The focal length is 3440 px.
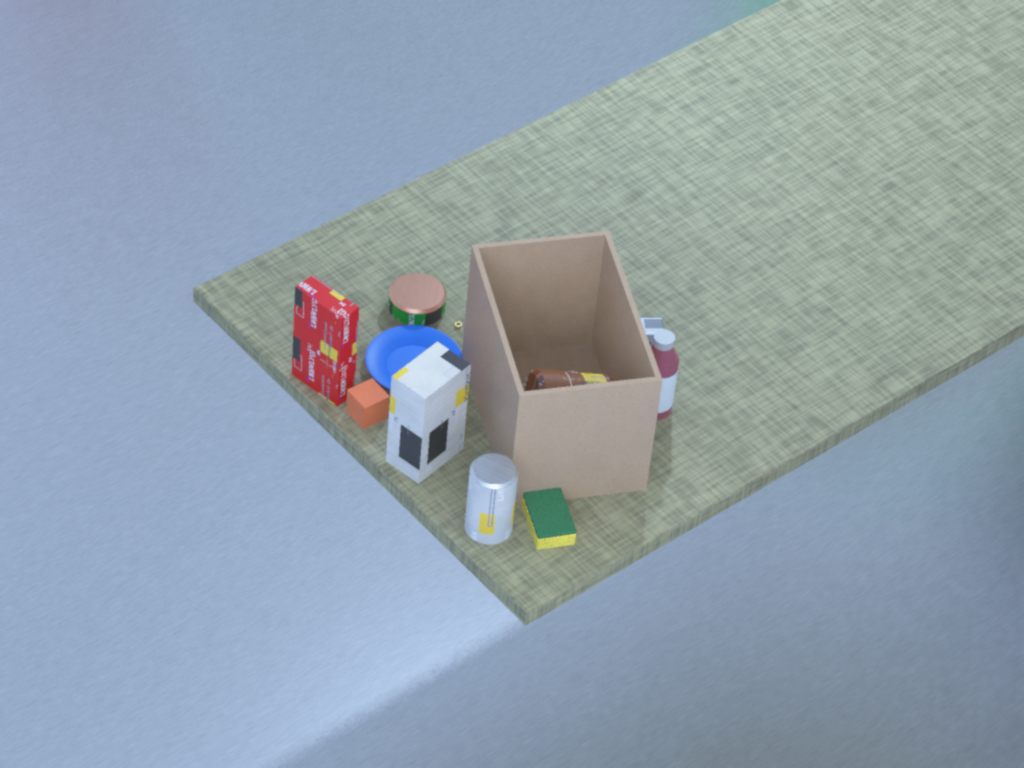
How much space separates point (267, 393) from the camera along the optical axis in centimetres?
620.1

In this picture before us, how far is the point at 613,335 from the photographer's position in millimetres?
4877

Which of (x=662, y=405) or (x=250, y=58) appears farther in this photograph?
(x=250, y=58)

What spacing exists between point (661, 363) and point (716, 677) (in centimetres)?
110.9

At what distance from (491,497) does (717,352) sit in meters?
0.53

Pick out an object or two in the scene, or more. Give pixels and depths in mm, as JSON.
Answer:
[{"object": "block", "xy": [367, 403], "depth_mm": 4841}, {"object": "box", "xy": [324, 340], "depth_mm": 4824}]

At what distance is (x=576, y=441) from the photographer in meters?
4.72

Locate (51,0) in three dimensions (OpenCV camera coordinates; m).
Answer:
(-0.928, -0.773, 6.926)

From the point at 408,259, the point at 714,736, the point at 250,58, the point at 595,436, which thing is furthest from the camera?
the point at 250,58

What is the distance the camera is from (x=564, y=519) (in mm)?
4733

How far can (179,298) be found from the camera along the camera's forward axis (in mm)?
6355

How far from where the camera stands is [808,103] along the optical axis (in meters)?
5.43

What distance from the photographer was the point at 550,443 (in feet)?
15.44

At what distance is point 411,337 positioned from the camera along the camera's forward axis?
196.31 inches

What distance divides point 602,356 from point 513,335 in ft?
0.43

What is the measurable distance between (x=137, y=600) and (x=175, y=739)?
1.008ft

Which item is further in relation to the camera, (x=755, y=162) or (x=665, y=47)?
(x=665, y=47)

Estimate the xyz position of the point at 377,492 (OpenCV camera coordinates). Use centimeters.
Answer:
(-23.7, 19.1, 605.1)
